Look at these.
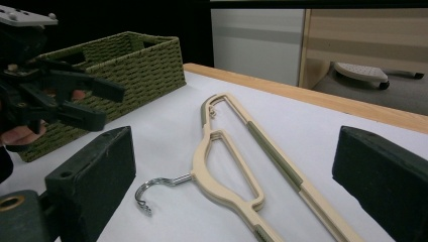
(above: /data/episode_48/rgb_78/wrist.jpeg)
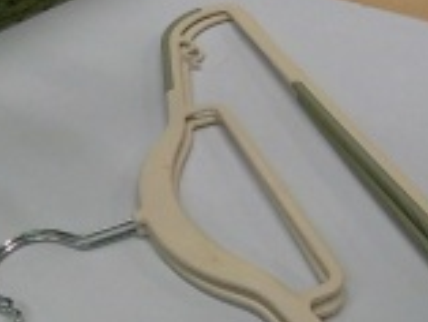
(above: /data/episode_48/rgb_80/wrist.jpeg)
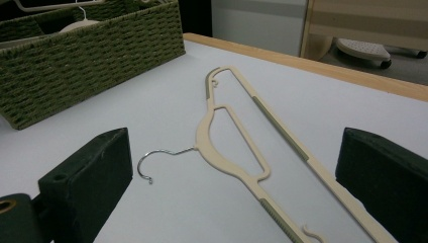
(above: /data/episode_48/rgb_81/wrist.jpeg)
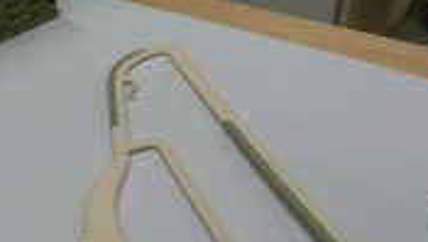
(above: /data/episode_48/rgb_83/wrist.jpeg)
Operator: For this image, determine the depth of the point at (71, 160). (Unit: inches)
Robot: About 13.5 inches.
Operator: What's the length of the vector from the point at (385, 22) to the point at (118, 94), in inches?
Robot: About 63.7 inches apart.
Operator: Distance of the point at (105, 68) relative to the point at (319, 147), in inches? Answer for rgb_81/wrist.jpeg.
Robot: Estimated: 15.6 inches.
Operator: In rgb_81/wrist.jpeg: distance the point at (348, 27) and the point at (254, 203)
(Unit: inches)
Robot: Roughly 54.9 inches in a straight line.
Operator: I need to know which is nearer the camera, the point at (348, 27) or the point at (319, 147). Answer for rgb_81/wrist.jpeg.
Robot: That would be the point at (319, 147).
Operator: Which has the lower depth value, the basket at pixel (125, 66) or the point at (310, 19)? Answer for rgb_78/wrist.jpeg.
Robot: I'd say the basket at pixel (125, 66).
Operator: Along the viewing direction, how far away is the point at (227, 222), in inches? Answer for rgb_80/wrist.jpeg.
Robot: About 11.6 inches.
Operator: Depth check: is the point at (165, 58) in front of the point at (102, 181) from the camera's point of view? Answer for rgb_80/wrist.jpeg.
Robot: no
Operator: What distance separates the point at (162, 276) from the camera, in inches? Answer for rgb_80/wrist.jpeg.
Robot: The depth is 10.7 inches.
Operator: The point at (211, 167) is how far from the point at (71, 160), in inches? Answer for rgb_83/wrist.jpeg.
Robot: The distance is about 3.6 inches.
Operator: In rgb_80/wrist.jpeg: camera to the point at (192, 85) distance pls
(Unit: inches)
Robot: Close to 15.4 inches.
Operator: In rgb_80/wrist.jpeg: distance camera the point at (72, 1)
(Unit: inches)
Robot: 20.2 inches.
